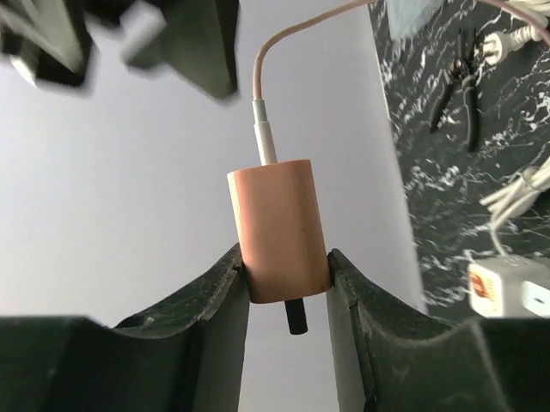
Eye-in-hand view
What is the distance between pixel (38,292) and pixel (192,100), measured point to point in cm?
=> 48.1
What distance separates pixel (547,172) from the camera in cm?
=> 34.0
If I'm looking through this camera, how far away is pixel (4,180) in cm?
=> 75.0
